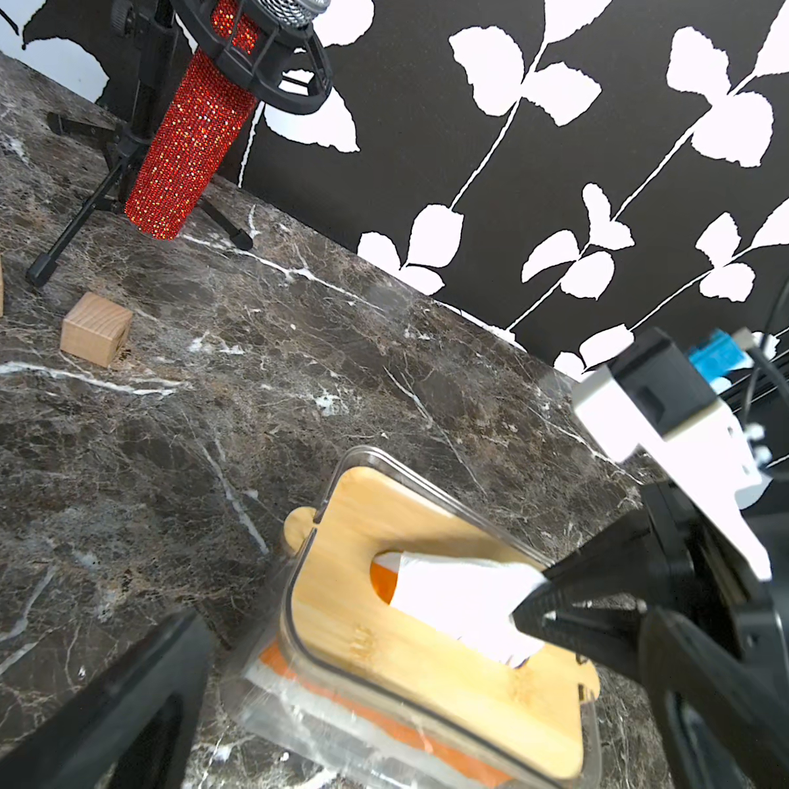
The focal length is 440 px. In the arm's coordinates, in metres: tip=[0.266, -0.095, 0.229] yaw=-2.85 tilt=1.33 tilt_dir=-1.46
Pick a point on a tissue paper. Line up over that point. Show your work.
Tissue paper: pixel (463, 603)
Going straight down, the gripper lands at: (174, 768)
Offset right in the picture ≈ 0.093 m
Offset up in the picture ≈ 0.057 m
Picture right, in the arm's axes = (cos(yaw), sin(yaw)) = (cos(-2.85), sin(-2.85)) = (-0.958, -0.287)
Picture up, in the arm's axes = (-sin(yaw), cos(yaw)) = (0.287, -0.958)
Move = offset right × picture right + offset up × picture up = 0.093 × (-0.958, -0.287) + 0.057 × (0.287, -0.958) = (-0.073, -0.081) m
Target = tip + move = (0.266, -0.095) + (-0.073, -0.081) = (0.193, -0.176) m
Length of the move = √((-0.073)² + (-0.081)²) = 0.109 m
Lined up before moving (within 0.02 m)? 0.109 ≥ 0.02, so no
